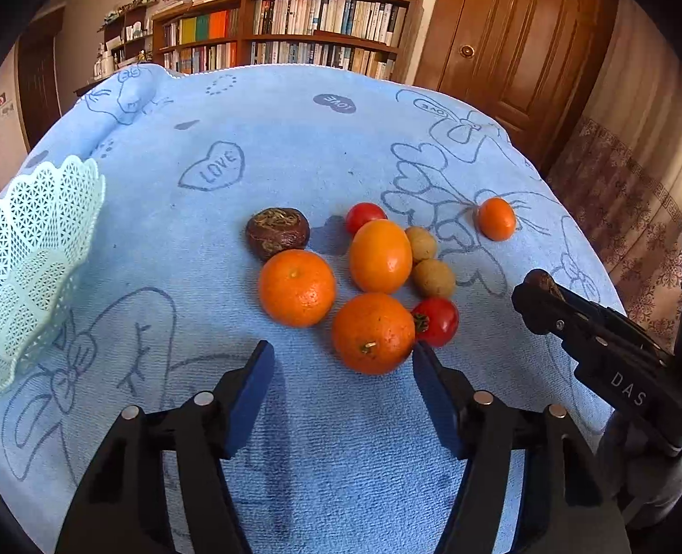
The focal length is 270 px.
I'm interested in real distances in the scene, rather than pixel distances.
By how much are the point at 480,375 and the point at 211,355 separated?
14.9 cm

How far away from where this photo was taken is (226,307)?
0.137 meters

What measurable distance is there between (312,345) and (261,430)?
0.051m

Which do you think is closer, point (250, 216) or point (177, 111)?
point (250, 216)

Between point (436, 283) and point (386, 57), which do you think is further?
point (386, 57)

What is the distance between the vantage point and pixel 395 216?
20.4cm

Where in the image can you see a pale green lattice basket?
(38, 253)

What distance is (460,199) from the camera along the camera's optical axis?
0.783 ft

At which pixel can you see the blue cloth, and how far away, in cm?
[300,121], 27.9 cm

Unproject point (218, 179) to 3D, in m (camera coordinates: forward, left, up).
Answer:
(0.198, 0.102, 0.082)

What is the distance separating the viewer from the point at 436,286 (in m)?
0.151

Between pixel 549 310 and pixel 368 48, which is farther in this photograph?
pixel 368 48

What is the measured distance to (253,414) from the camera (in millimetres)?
83

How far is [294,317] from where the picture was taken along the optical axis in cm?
12.2

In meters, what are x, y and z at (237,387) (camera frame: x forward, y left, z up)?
(0.079, 0.034, -0.036)

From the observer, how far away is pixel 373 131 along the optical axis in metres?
0.292

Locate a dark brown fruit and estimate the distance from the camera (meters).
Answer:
(278, 233), 0.149 meters

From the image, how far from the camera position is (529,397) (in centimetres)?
12.9

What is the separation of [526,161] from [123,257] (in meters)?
0.562

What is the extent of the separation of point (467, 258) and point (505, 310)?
50 millimetres

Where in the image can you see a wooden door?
(519, 56)
